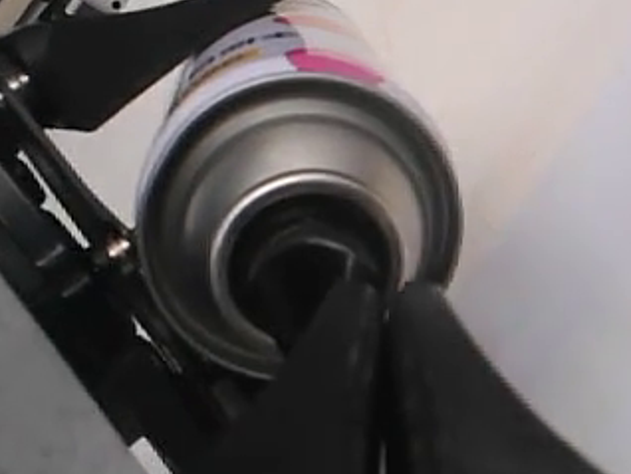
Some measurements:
### Could you check which is nearer to the camera, the spot at 378,14 or the spot at 475,405?
A: the spot at 378,14
B: the spot at 475,405
B

### Can you tell how far the spot at 346,389 is from the camera?
A: 9 cm
B: 19 cm
A

### Between the spot at 72,328 and the spot at 435,395, which is further from where the shot was taken?
A: the spot at 72,328
B: the spot at 435,395
A

### What's the distance from my viewpoint to the spot at 542,171?
A: 81 cm
B: 345 cm
C: 168 cm
D: 40 cm
D

### I'd like the distance from the camera to the spot at 391,26.
A: 53 cm
B: 28 cm
A

